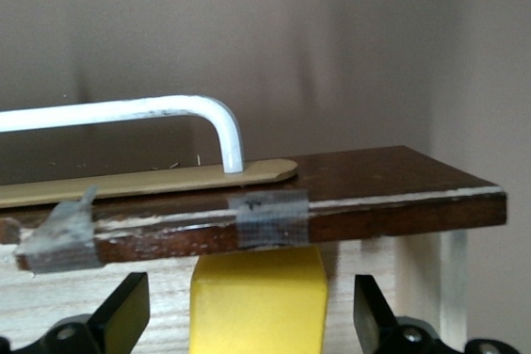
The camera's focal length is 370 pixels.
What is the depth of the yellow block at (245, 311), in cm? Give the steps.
Actual span: about 5.1 cm
Opposite edges: (191, 311), (325, 311)
Span in pixels = 325 - 191 = 134 px
Depth = focal length * actual span / span in pixels = 370 * 5.1 / 134 = 14.1 cm
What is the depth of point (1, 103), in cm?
27.7
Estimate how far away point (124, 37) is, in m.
0.268
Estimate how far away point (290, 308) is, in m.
0.136
